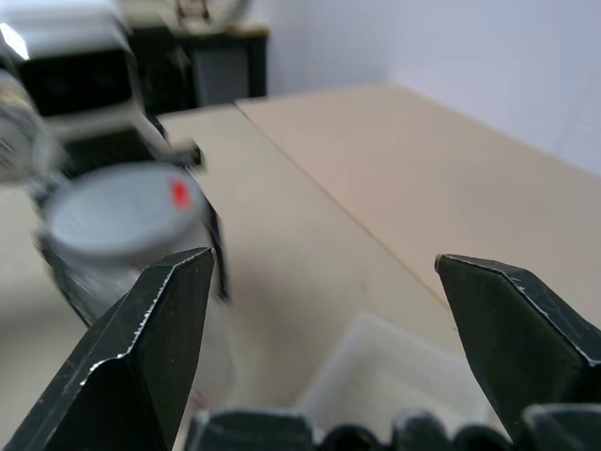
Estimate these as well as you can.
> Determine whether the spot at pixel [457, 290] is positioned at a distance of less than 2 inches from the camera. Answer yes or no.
no
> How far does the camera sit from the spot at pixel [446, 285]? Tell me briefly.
3.9 inches, roughly.
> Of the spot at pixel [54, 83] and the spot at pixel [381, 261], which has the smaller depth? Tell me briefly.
The spot at pixel [54, 83] is closest.
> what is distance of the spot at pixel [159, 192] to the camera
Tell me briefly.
The camera is 5.0 inches from the spot at pixel [159, 192].
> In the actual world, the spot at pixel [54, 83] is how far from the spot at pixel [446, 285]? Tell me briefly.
About 6.2 inches, straight-line.
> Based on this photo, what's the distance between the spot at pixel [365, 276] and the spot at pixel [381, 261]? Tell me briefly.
I'd say 1.2 inches.
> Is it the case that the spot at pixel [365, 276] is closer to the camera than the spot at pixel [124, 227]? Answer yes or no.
no
